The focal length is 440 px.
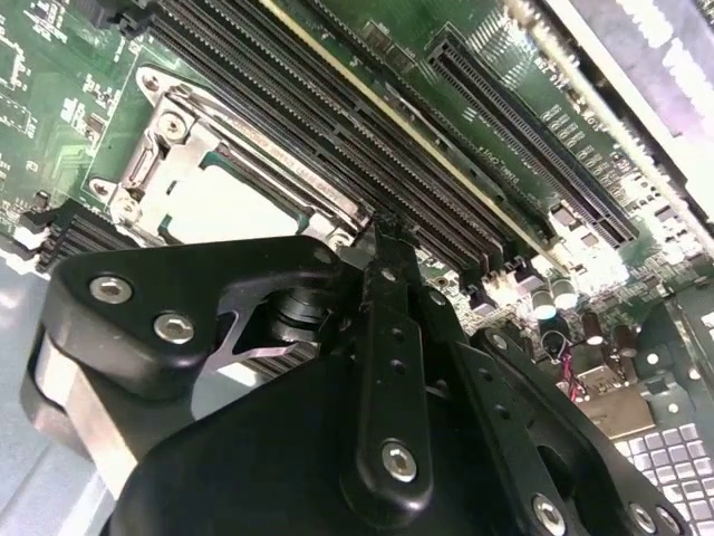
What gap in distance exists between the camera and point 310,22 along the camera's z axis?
0.119 meters

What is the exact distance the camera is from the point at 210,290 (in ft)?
0.265

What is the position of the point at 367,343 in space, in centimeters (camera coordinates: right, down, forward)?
(0.2, 1.5, 8.4)

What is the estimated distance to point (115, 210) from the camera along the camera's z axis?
0.173 meters

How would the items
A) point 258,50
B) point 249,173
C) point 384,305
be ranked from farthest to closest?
point 249,173 > point 258,50 > point 384,305

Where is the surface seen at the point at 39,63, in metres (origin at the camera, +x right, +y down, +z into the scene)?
(-0.101, -0.065, 0.140)

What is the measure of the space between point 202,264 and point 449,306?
0.221 ft

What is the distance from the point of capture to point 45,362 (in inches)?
2.82

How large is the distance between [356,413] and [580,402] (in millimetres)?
162

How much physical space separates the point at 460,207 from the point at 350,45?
2.44 inches

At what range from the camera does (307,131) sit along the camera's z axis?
141mm

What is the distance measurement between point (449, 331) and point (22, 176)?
0.176m

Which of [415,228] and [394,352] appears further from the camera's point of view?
[415,228]

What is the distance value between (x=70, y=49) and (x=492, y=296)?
159 millimetres

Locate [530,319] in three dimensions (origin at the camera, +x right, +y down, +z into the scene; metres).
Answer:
(0.074, 0.023, 0.187)

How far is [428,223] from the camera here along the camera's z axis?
0.160 metres

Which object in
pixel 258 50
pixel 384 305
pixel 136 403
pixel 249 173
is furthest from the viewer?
pixel 249 173

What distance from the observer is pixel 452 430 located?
0.082m

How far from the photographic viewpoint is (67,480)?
171mm

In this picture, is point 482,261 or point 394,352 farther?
point 482,261

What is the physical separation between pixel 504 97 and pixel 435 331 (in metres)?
0.065

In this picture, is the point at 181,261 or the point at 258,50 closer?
the point at 181,261

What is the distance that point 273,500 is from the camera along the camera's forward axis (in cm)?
5.7
